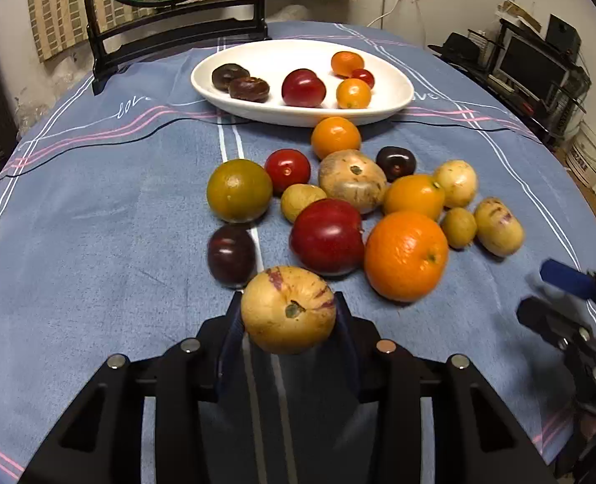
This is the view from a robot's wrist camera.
[request] I'd like the distance from the camera to the white oval ceramic dish at (395, 93).
Options: 84 millimetres | 173 millimetres | 120 millimetres | 248 millimetres
[reply] 248 millimetres
[request] How much is the distance from the spot at (429, 102) to the white oval ceramic dish at (395, 93)?
Options: 66 millimetres | 37 millimetres | 20 millimetres | 11 millimetres
[reply] 66 millimetres
[request] Depth ordering question: the spot at (119, 78) in front of the spot at (403, 233) relative to the camera?
Options: Yes | No
[reply] No
[request] What is the true 3D distance from the spot at (163, 254) to the spot at (403, 233)?
Options: 263 millimetres | 133 millimetres | 68 millimetres | 518 millimetres
[reply] 133 millimetres
[request] Need the closer of the spot at (446, 176) and the spot at (444, 289) to the camera.
Options: the spot at (444, 289) | the spot at (446, 176)
[reply] the spot at (444, 289)
[request] distance from camera to the spot at (78, 285)?
Options: 229 millimetres | 121 millimetres | 435 millimetres | 63 millimetres
[reply] 121 millimetres
[request] How much distance separates the camera from the spot at (163, 254)?
Options: 43 millimetres | 77 millimetres | 140 millimetres
[reply] 140 millimetres
